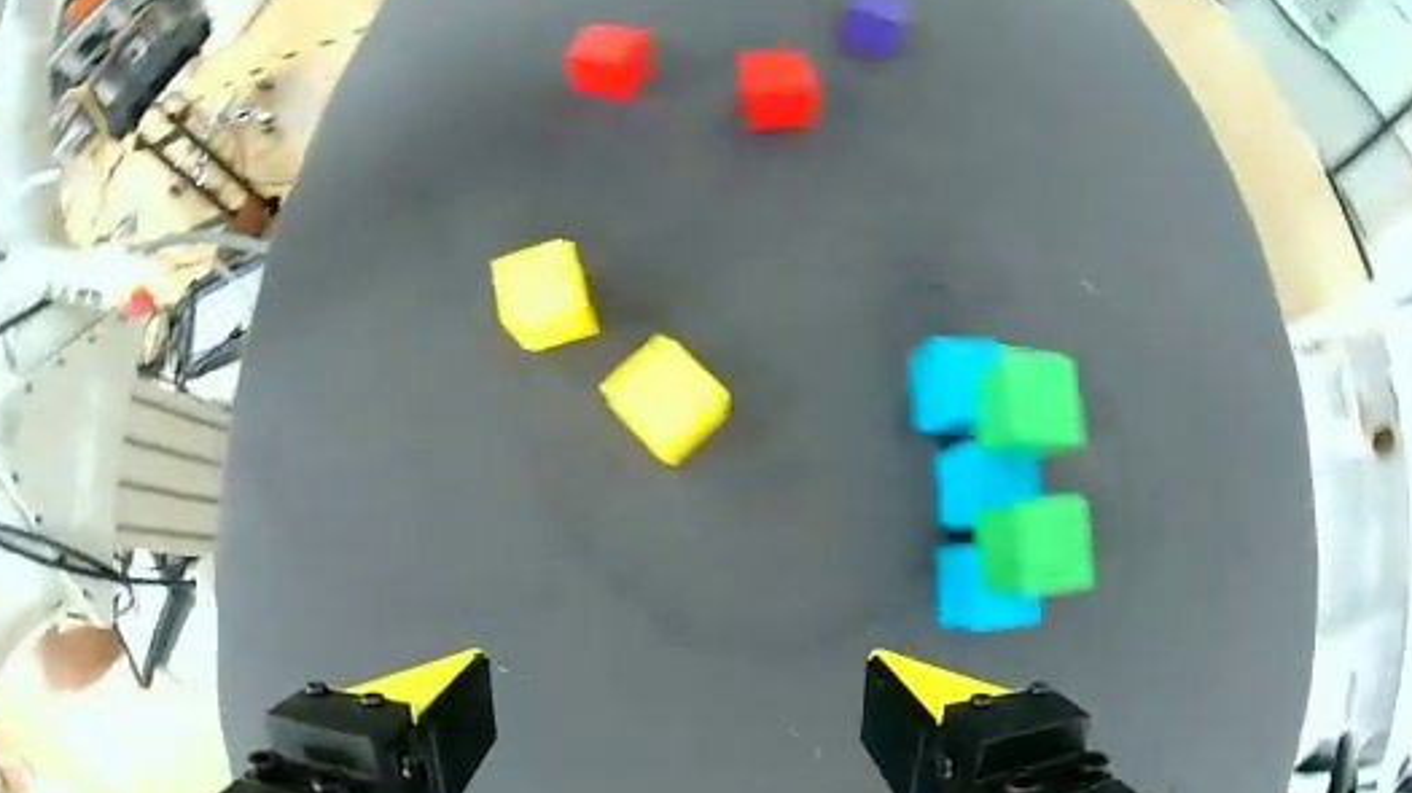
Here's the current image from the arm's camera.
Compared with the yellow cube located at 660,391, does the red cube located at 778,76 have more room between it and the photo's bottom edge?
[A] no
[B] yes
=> B
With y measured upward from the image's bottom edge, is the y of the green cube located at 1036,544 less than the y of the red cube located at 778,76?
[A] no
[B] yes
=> B
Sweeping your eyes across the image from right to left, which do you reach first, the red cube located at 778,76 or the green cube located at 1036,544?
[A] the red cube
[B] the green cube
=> B
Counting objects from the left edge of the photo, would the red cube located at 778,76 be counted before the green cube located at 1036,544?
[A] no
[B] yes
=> B
